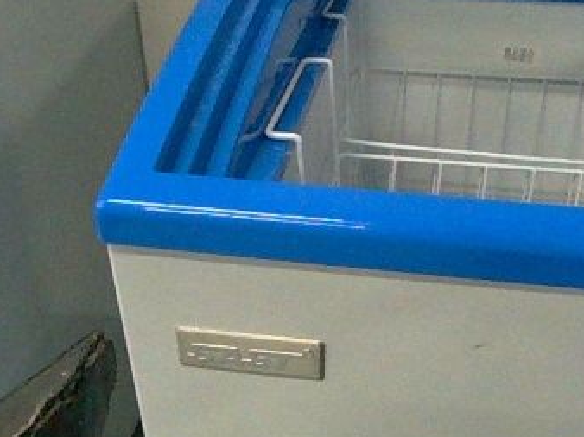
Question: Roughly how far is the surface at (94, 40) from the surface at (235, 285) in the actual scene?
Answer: around 547 millimetres

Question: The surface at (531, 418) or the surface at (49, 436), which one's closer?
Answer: the surface at (49, 436)

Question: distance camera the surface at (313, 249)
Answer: around 287 millimetres

